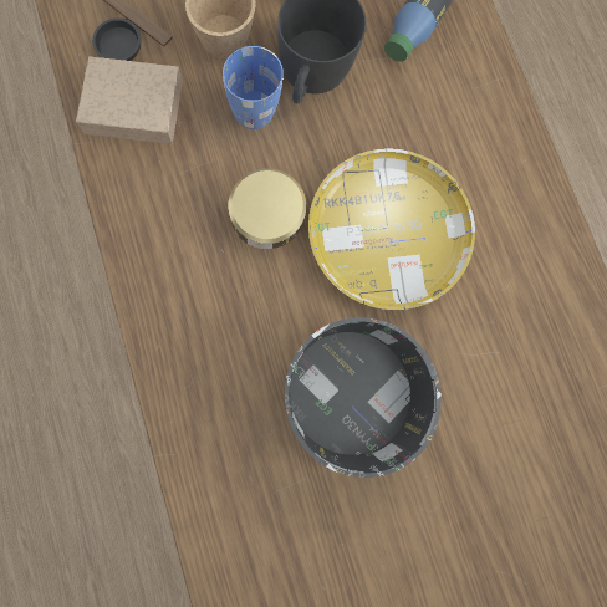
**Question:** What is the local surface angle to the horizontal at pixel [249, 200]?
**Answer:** 0 deg

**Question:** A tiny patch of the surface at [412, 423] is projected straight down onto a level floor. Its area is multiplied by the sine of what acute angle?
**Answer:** 5 deg

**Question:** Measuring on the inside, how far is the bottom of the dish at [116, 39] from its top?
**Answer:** 10 mm

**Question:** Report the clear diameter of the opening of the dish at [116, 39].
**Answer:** 51 mm

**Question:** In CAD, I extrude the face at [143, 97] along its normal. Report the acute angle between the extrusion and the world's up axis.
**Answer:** 0 deg

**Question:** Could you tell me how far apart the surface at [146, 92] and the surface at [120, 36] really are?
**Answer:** 103 mm

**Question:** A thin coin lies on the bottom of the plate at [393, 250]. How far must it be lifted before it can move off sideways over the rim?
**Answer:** 16 mm

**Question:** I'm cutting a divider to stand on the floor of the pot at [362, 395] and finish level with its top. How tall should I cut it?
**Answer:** 72 mm

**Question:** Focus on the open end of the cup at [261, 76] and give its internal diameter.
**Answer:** 60 mm

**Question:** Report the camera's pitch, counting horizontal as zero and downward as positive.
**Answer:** 82 deg

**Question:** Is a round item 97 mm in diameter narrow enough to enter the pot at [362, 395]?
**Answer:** yes

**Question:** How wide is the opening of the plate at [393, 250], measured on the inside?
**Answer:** 176 mm

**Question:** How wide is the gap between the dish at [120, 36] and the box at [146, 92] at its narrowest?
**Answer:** 8 mm

